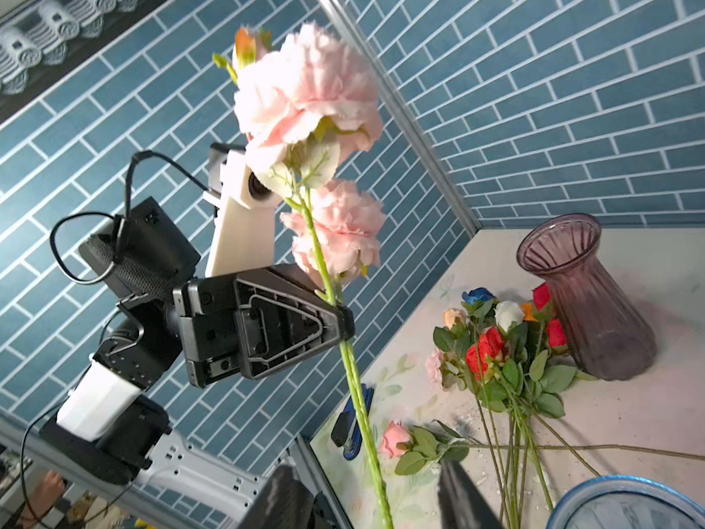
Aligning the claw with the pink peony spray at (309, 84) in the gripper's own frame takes 2.0 centimetres left and 9.0 centimetres up.
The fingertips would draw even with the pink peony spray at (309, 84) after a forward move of 10.4 centimetres.
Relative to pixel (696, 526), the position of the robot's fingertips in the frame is higher.
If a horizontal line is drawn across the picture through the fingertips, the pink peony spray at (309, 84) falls above it.
